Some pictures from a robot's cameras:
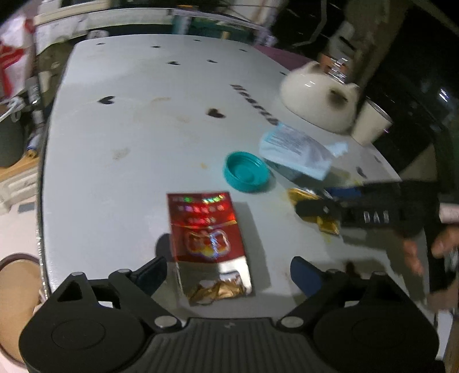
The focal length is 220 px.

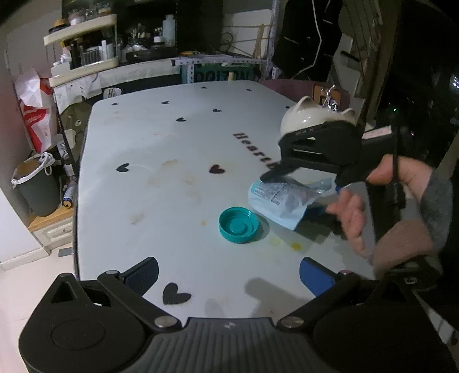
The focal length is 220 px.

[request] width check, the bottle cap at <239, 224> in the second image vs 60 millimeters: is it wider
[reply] No
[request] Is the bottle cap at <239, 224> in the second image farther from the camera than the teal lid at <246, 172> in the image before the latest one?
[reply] Yes
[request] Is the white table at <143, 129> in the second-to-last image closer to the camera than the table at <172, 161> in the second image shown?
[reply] Yes
